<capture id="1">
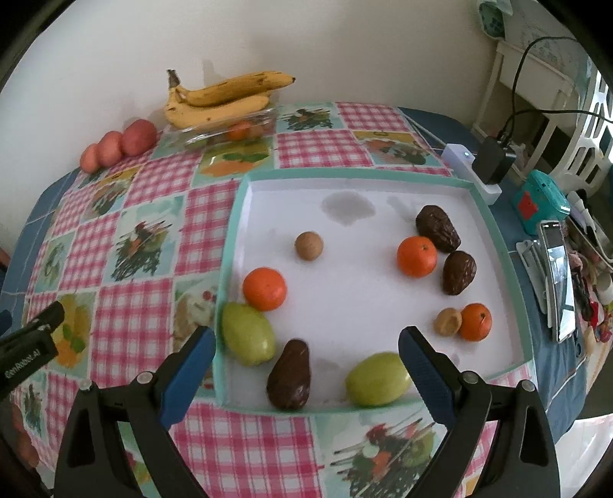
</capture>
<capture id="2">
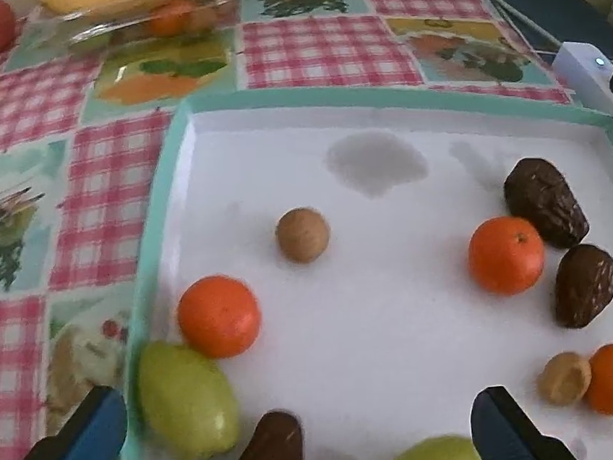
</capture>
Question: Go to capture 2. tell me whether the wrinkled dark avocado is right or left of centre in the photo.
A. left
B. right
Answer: B

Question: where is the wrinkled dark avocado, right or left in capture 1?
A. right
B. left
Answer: A

